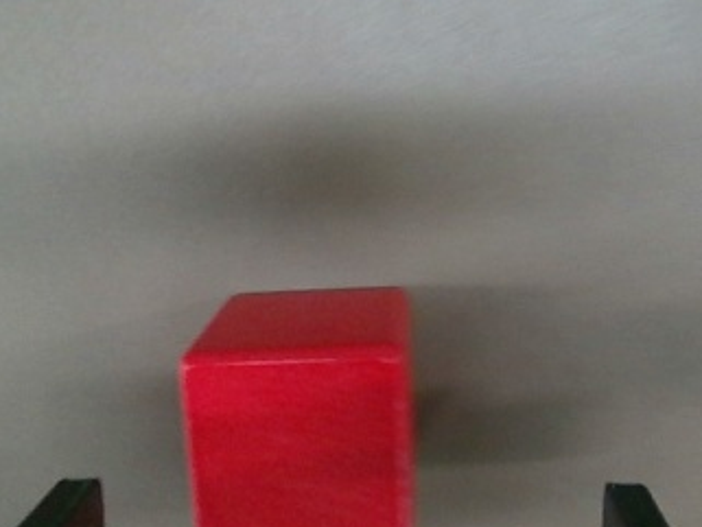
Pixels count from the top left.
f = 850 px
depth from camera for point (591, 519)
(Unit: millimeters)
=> 254 mm.
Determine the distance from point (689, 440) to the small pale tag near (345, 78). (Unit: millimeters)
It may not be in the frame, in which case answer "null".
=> null
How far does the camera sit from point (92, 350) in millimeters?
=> 253 mm.
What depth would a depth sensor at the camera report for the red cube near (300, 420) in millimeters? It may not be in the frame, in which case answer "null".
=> 198 mm.
